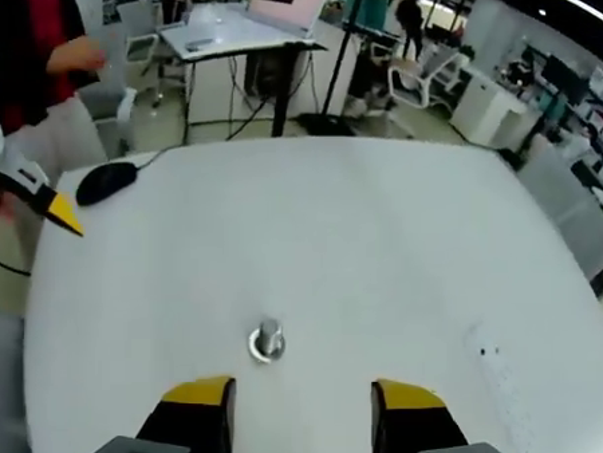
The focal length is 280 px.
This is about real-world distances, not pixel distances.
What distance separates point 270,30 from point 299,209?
43.1 centimetres

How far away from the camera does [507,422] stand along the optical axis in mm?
238

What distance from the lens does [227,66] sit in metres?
1.724

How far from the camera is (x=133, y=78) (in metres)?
1.856

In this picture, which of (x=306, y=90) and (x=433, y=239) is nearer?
(x=433, y=239)

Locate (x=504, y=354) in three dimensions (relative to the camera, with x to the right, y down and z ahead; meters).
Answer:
(0.304, 0.177, 0.309)

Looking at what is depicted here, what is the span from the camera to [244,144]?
0.496 metres

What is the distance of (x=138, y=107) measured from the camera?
2047mm

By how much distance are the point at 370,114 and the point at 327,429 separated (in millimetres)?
2294

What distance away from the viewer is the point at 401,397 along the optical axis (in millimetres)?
82

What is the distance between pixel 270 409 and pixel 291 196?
295mm

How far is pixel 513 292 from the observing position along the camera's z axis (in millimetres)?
394

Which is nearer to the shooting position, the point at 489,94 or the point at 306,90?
the point at 306,90

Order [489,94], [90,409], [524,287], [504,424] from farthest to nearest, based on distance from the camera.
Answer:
[489,94]
[524,287]
[504,424]
[90,409]

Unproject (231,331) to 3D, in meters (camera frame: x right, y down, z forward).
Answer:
(-0.073, 0.109, 0.276)

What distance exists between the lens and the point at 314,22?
44.5 cm

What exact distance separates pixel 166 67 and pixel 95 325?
2553 mm

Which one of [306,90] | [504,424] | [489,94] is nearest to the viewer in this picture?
[504,424]

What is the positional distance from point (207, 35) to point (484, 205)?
0.691 m

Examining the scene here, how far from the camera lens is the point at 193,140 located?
5.983ft

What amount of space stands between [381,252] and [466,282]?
155 mm

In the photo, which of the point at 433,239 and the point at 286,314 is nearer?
the point at 286,314

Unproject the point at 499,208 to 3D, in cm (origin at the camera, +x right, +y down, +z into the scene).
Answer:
(46.8, -5.7, 55.9)
